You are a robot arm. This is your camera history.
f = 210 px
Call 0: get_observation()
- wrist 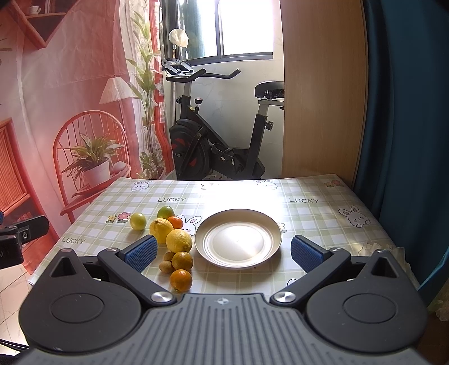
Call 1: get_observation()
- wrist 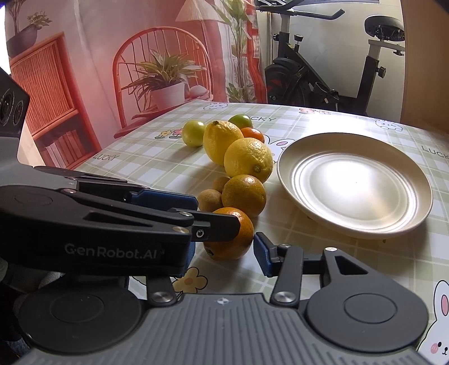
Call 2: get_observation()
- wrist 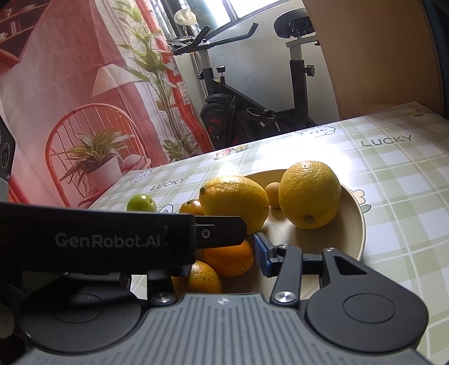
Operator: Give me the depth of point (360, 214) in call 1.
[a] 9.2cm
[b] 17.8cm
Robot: b
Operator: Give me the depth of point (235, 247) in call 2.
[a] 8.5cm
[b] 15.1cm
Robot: b
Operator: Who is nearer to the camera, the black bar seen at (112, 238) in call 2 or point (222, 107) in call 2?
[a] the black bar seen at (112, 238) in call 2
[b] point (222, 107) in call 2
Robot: a
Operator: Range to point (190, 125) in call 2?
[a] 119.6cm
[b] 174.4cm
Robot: a
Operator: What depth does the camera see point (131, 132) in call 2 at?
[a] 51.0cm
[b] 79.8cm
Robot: b
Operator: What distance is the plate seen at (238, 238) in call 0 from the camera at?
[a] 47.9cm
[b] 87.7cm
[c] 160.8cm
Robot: a
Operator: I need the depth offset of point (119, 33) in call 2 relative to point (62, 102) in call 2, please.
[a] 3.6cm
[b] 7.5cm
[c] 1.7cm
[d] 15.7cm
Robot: d
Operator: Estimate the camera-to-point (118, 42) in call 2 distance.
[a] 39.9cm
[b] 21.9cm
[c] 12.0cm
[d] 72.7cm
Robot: d
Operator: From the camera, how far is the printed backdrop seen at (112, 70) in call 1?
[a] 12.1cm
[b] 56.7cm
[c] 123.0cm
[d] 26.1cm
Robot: b
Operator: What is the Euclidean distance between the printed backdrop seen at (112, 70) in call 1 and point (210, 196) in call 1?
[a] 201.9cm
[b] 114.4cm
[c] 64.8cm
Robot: c
